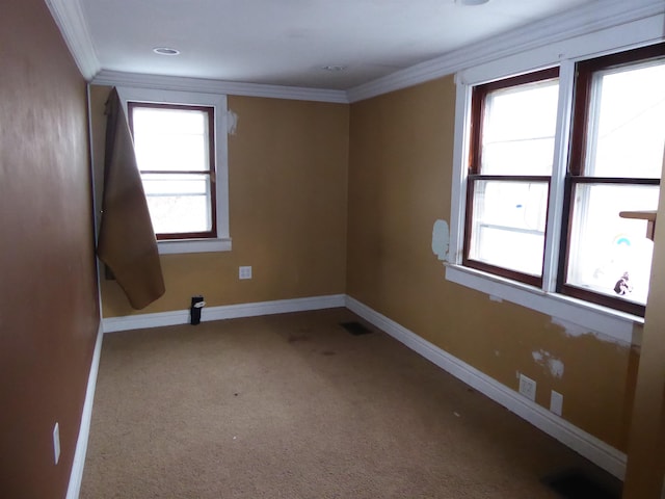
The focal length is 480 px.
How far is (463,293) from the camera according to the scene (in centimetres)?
328

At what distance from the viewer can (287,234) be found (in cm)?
479

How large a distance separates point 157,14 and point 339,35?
1004 millimetres

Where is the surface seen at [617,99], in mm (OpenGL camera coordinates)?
(1376, 724, -2295)

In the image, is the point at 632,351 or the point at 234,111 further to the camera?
the point at 234,111

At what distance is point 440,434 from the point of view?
266 centimetres

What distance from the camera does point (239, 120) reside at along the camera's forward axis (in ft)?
14.5

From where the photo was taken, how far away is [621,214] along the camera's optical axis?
1.88 m

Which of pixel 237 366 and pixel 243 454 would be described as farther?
pixel 237 366

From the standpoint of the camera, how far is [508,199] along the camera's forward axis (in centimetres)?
300

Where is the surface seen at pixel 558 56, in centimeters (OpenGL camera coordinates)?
(117, 100, -247)

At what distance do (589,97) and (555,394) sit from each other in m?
1.58

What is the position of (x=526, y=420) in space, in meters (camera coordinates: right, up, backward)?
(1.14, -1.00, -2.79)

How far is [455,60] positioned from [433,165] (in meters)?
0.73

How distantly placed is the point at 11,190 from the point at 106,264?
2743 millimetres

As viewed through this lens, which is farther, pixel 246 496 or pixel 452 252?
pixel 452 252

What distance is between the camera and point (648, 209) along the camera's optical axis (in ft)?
7.20

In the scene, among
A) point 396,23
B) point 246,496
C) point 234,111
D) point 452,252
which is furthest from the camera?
point 234,111

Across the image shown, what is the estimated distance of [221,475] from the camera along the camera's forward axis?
7.45 feet

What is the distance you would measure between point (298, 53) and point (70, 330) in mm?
2209

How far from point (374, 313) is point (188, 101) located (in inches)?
101

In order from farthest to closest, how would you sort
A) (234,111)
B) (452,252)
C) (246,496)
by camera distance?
(234,111), (452,252), (246,496)

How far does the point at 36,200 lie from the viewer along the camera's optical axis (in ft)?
5.44
